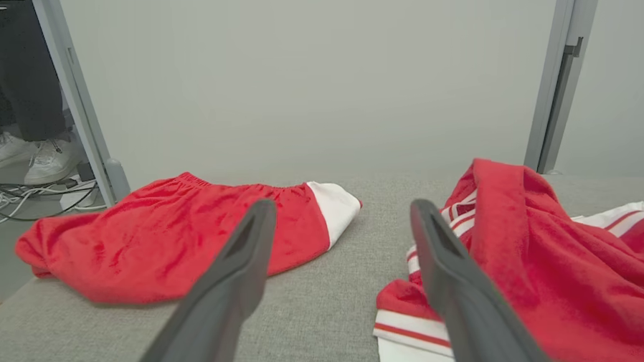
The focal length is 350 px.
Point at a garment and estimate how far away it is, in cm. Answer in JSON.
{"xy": [128, 254], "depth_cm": 28.6}
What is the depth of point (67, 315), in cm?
26.3
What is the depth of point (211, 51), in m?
0.702
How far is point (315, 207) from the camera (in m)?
0.330
